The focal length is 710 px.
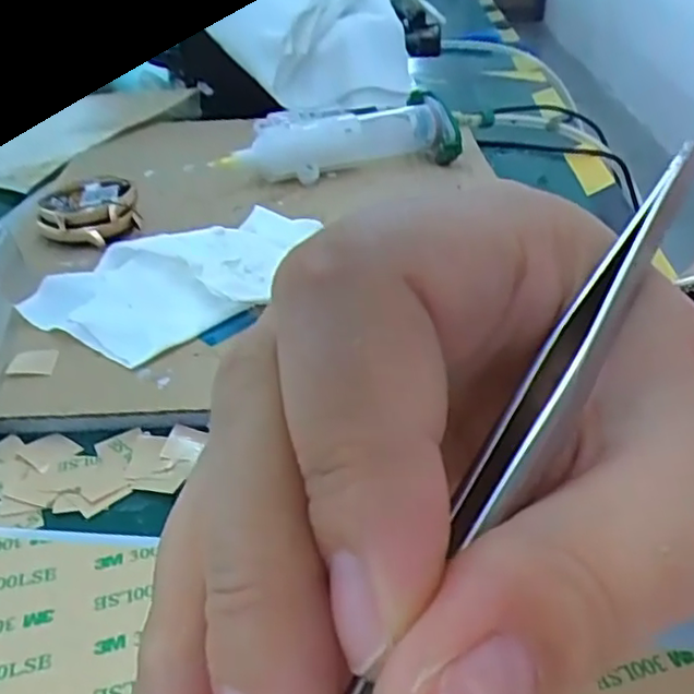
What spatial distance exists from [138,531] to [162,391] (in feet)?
0.18

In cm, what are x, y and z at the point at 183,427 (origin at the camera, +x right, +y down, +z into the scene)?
(-5.3, 2.6, 23.3)

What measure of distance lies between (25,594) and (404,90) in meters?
0.43

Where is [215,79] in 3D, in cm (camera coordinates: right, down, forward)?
(-10.1, -20.6, 54.9)

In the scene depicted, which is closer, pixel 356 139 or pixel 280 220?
pixel 280 220

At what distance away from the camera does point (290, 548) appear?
3.01 inches

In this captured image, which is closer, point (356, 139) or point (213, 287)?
point (213, 287)

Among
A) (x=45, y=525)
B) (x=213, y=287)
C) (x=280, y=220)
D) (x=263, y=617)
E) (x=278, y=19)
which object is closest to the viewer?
(x=263, y=617)

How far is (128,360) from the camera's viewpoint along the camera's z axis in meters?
0.25

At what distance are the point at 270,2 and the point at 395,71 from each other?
10.5 centimetres

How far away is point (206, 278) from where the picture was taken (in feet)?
0.92

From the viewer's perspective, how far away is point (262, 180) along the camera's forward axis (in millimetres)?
393

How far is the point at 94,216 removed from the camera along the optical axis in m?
0.33

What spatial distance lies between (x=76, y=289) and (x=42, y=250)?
0.06 meters

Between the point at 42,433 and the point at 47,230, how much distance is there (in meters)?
0.13

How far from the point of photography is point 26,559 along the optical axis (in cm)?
19.1

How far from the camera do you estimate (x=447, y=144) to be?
409 mm

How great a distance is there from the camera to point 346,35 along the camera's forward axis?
1.711ft

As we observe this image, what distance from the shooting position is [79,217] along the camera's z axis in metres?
0.33

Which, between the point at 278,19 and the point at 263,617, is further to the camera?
the point at 278,19

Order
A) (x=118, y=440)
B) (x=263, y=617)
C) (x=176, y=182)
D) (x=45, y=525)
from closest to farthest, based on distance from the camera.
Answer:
(x=263, y=617) < (x=45, y=525) < (x=118, y=440) < (x=176, y=182)

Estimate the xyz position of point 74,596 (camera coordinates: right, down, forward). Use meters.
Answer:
(-0.069, 0.063, 0.181)

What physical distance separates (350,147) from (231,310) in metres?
0.17
